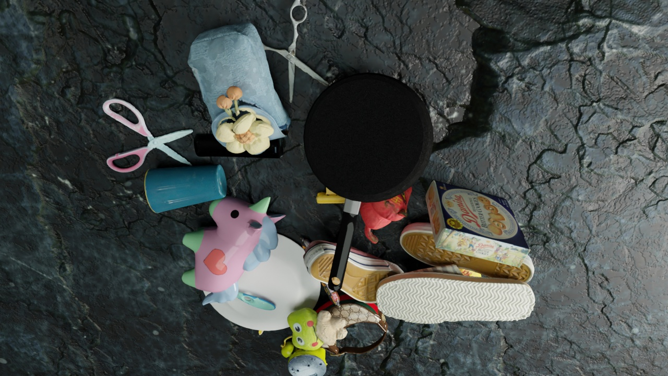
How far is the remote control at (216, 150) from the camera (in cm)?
81.5
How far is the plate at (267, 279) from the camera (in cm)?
95.1
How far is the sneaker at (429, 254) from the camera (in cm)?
86.7
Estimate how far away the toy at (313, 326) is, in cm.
92.4
